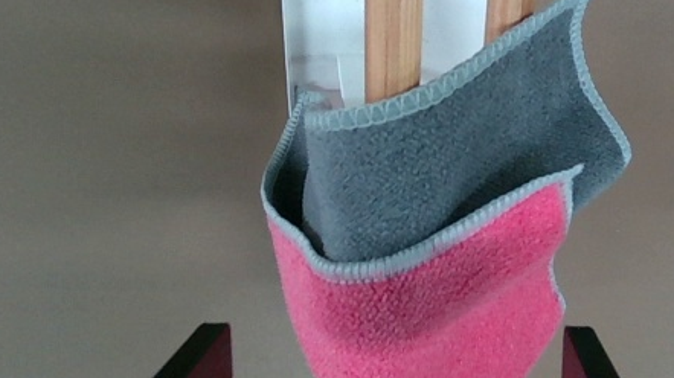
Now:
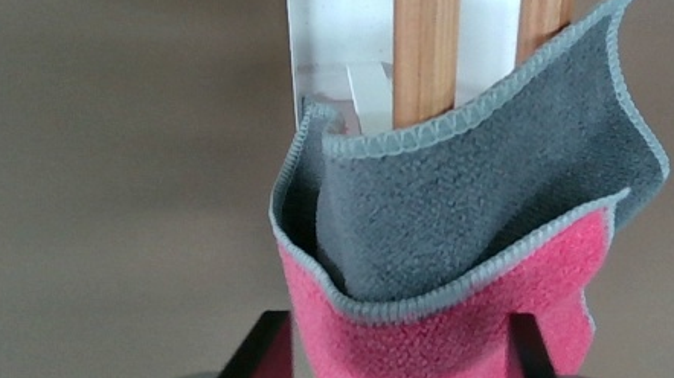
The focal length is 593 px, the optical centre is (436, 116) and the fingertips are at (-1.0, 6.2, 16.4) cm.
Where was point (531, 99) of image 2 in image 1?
[492, 82]
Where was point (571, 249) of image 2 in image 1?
[529, 220]
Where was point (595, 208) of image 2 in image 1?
[551, 182]
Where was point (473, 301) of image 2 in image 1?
[436, 262]
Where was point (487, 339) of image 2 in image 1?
[449, 298]
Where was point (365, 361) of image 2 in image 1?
[338, 317]
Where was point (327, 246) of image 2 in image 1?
[310, 218]
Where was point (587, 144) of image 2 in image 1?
[551, 127]
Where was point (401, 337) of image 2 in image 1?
[370, 293]
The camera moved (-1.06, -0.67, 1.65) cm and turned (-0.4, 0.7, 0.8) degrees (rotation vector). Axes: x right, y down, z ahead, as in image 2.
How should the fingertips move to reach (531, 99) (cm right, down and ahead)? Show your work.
Same point in image 1: (492, 82)
Lens distortion: small
With the camera's turn undone = (492, 82) rotated by (0.4, -0.7, -0.8) degrees = (484, 77)
Disparity in x = 484 - 531 = -47 px
Pixels from centre = 484 - 436 = 48 px
Depth = (focal length × move right - pixels from centre × move ahead) / disparity = (593 × (-1.06) - 48 × 1.65) / (-47) = (-628.58 - 79.2) / (-47) = -707.78 / (-47) = 15.1 cm
Right of the camera = (x - centre x) × depth / focal length = (531 - 436) × 15.1 / 593 = 2.4 cm
Down from the camera = (y - centre y) × depth / focal length = (99 - 116) × 15.1 / 593 = -0.4 cm
Offset = (right, down, depth) - fingertips = (2.4, -0.4, 15.1) - (-1.0, 6.2, 16.4) = (3.4, -6.6, -1.3) cm
Is that point where the fingertips would close? no
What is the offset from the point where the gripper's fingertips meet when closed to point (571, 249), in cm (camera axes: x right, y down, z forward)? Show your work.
Same point in image 1: (529, 220)
Lens distortion: small
With the camera's turn undone = (529, 220) rotated by (0.4, -0.7, -0.8) degrees = (523, 214)
Disparity in x = 523 - 571 = -48 px
Pixels from centre = 523 - 436 = 87 px
Depth = (focal length × move right - pixels from centre × move ahead) / disparity = (593 × (-1.06) - 87 × 1.65) / (-48) = (-628.58 - 143.55) / (-48) = -772.13 / (-48) = 16.1 cm
Right of the camera = (x - centre x) × depth / focal length = (571 - 436) × 16.1 / 593 = 3.7 cm
Down from the camera = (y - centre y) × depth / focal length = (249 - 116) × 16.1 / 593 = 3.6 cm
Offset = (right, down, depth) - fingertips = (3.7, 3.6, 16.1) - (-1.0, 6.2, 16.4) = (4.7, -2.6, -0.3) cm
Is that point where the fingertips would close? no
